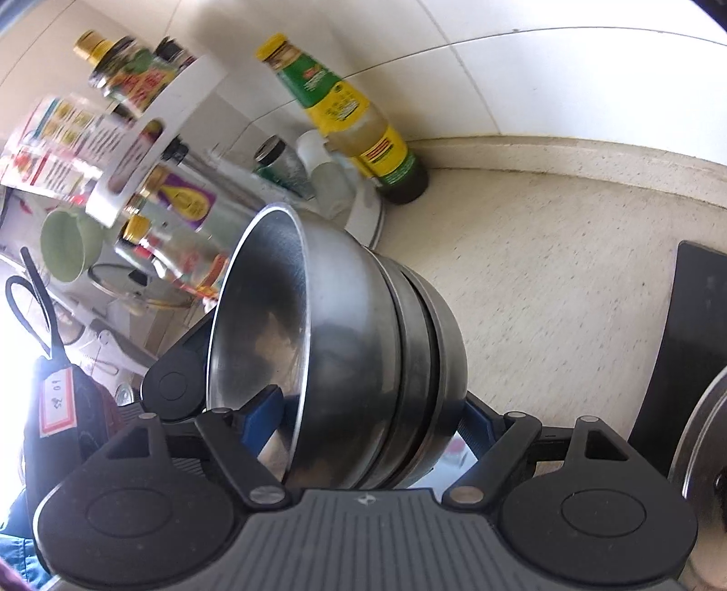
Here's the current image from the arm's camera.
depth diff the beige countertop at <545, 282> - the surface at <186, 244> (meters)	-0.066
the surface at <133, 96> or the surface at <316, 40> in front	surface at <133, 96>
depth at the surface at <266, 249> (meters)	0.150
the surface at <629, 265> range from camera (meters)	0.222
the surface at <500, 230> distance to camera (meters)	0.321
